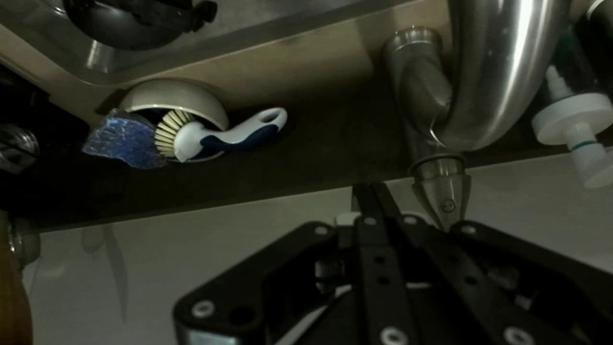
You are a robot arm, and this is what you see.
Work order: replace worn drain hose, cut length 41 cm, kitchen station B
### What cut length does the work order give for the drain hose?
41 cm

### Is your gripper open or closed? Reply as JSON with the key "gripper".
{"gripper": "closed"}

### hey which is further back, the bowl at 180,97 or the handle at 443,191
the bowl

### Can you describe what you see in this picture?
Your dark gripper is in front of a sink area with a curved metal faucet, a white-and-blue dish brush resting by a small pale bowl, a blue scrubbing pad or sponge, and a bottle with a white pump top.

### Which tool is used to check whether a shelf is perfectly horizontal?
A spirit level

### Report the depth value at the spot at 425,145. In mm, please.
299 mm

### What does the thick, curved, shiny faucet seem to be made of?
Brushed metal

